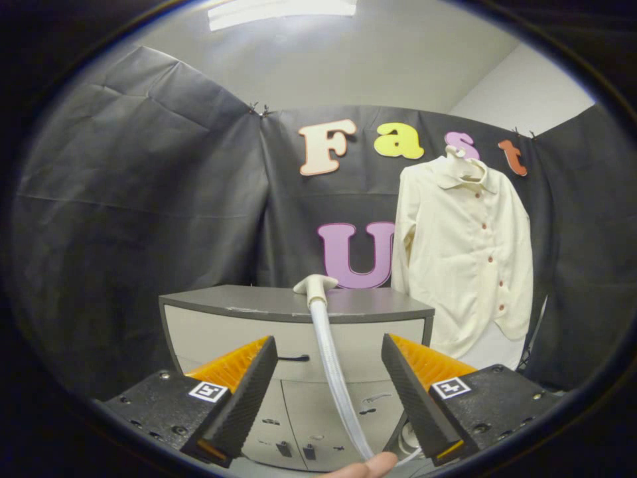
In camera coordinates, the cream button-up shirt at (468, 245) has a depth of 17.1in.
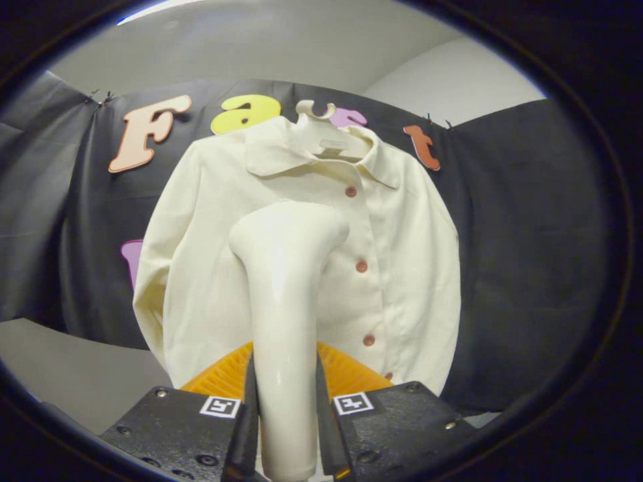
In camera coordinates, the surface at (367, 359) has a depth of 8.1in.
